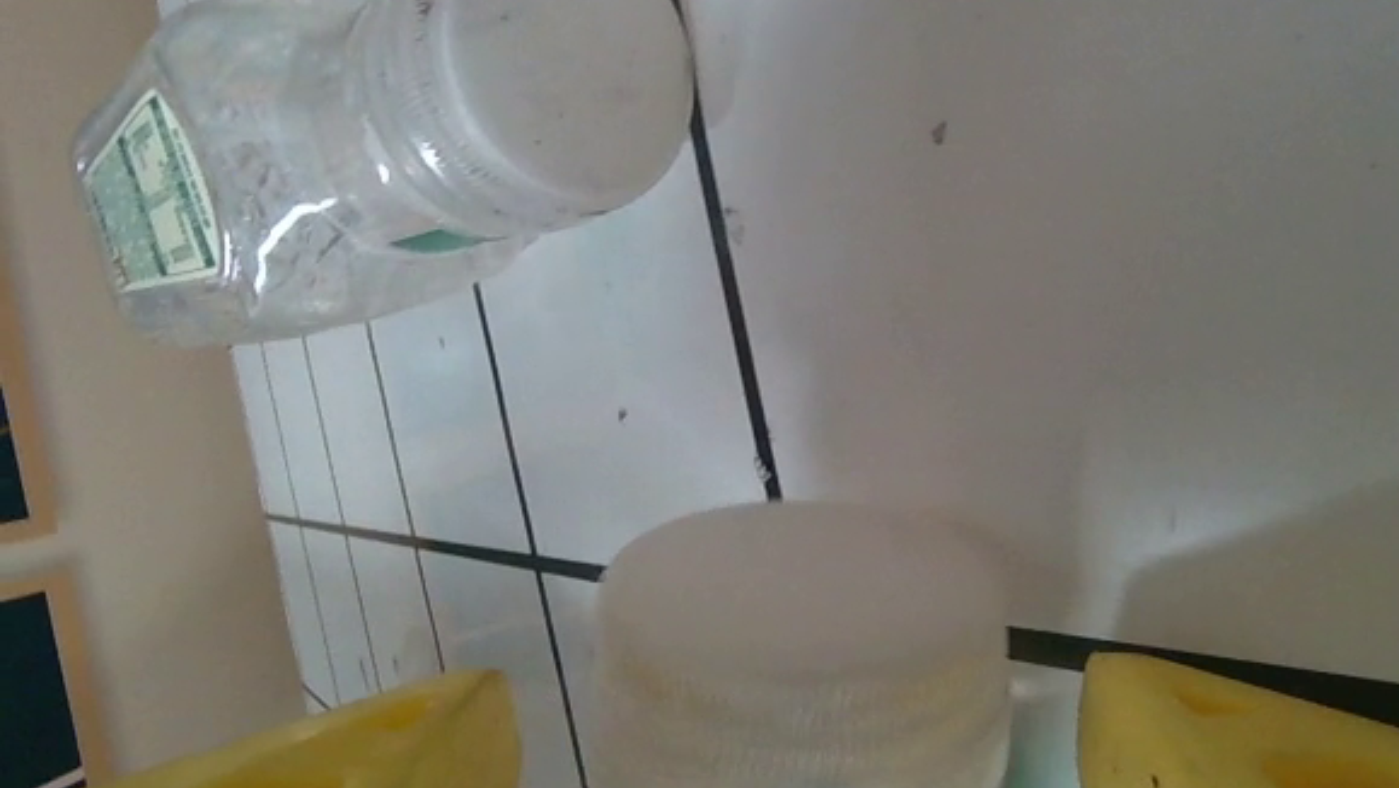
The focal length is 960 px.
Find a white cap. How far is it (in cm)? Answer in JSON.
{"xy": [798, 641], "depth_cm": 9.5}
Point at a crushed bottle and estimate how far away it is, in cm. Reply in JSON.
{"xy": [315, 158], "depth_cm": 14.0}
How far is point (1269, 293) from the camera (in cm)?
7.7
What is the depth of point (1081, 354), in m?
0.093
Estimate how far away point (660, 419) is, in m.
0.161
